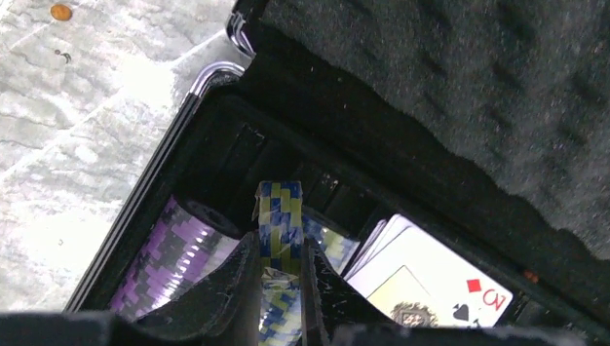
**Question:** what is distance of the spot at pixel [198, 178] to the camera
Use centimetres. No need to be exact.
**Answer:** 19 centimetres

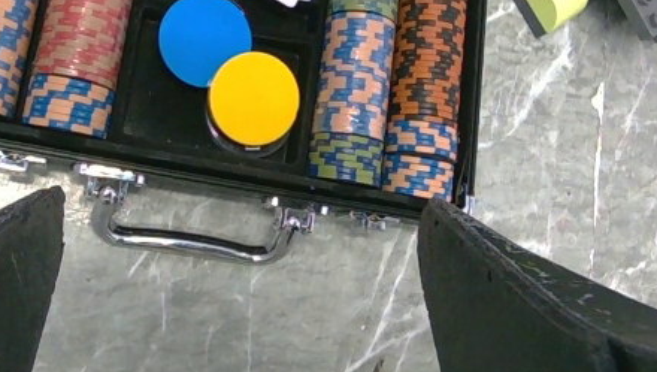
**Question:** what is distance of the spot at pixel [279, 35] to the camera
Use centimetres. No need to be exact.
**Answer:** 35 centimetres

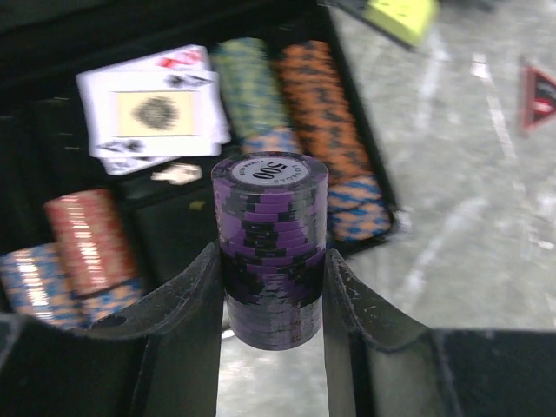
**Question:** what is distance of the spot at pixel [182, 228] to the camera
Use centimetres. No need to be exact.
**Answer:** 30 centimetres

